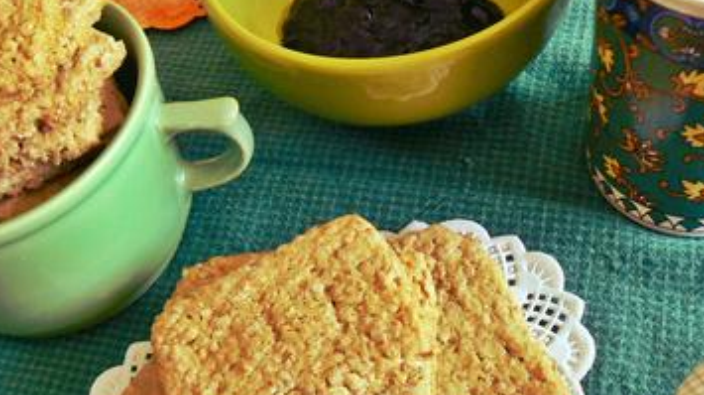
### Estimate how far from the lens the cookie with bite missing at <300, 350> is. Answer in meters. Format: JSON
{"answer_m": 0.472}

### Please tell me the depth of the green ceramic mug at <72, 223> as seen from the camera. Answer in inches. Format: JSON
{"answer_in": 19.3}

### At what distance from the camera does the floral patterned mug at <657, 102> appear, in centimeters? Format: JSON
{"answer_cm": 48.1}

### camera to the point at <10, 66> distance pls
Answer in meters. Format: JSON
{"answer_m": 0.467}

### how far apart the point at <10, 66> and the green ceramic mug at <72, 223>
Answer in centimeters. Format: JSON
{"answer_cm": 5.5}

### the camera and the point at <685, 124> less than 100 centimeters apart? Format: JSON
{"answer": true}

